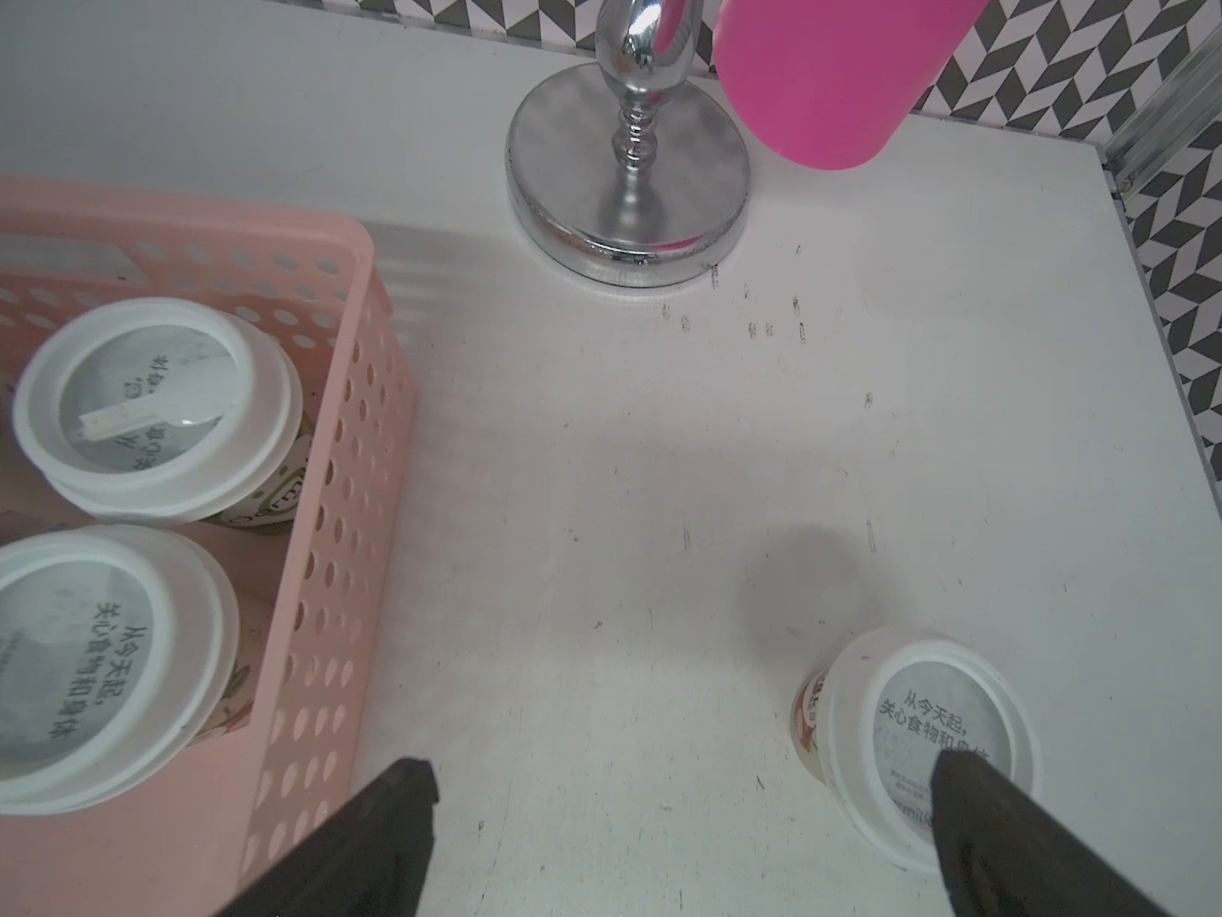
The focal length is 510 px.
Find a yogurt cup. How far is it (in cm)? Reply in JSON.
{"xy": [218, 469], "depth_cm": 16.2}
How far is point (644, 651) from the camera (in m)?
0.24
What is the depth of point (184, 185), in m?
0.28
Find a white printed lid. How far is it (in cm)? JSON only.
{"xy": [60, 663], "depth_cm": 14.5}
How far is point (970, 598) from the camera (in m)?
0.27
